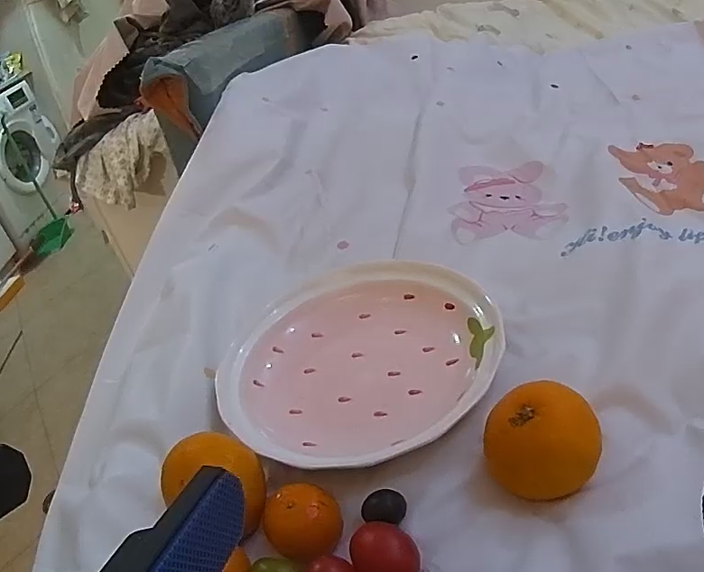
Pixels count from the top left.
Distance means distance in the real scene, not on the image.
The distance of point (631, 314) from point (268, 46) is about 30.5 inches.
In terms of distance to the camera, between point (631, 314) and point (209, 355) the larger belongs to point (209, 355).
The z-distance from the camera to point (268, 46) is 34.8 inches.
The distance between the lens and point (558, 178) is 20.2 inches.
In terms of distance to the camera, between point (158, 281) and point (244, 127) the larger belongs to point (244, 127).
